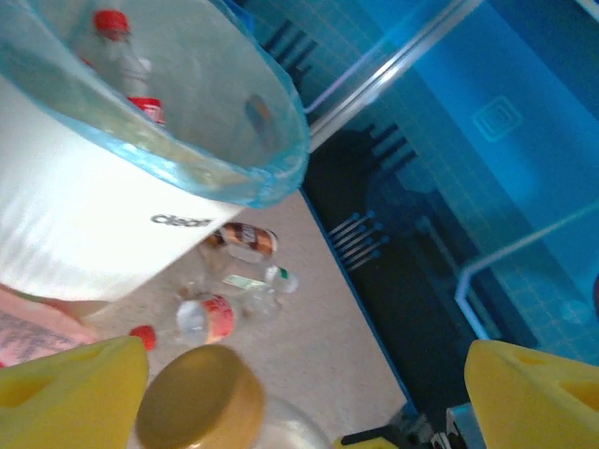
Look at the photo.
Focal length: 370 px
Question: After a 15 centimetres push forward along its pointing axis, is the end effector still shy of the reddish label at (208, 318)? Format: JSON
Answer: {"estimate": true}

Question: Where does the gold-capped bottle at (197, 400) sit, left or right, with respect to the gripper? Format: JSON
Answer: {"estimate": "left"}

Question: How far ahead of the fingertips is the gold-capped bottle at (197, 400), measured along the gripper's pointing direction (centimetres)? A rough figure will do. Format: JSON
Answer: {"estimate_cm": 1}

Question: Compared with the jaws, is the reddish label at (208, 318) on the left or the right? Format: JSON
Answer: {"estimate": "left"}

